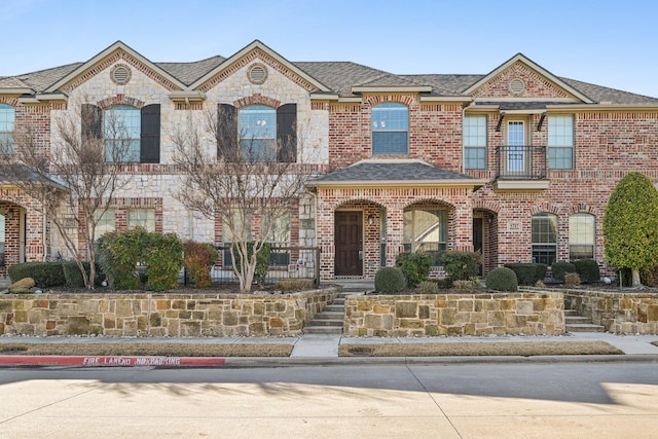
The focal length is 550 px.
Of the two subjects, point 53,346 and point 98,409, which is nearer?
point 98,409

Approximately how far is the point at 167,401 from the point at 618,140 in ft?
61.3

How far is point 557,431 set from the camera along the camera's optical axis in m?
6.37

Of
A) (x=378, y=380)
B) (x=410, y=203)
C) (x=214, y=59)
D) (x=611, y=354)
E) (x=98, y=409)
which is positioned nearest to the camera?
(x=98, y=409)

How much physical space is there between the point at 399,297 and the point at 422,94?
881 centimetres

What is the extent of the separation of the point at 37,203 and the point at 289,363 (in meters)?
12.1

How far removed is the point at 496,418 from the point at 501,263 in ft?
44.5

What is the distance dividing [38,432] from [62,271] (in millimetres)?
10819

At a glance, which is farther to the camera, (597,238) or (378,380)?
(597,238)

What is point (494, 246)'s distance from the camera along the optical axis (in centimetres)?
2039

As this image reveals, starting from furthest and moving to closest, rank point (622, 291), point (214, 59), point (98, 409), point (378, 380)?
point (214, 59)
point (622, 291)
point (378, 380)
point (98, 409)

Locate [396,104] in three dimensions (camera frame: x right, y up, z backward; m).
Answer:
(2.41, 4.12, -19.55)

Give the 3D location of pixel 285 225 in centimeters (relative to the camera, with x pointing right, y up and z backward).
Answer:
(-153, -22, -1916)

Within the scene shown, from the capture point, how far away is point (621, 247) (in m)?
15.4

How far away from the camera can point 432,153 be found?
19.5 meters

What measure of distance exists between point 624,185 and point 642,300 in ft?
11.7

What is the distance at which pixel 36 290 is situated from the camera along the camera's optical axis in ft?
48.3

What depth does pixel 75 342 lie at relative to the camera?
12.4m

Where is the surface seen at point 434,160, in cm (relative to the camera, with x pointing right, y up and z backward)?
(375, 209, -1945)

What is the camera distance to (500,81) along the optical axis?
20906 millimetres

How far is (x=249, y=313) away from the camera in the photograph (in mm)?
13484

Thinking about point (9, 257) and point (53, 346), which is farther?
point (9, 257)

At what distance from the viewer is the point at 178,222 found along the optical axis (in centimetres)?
1908
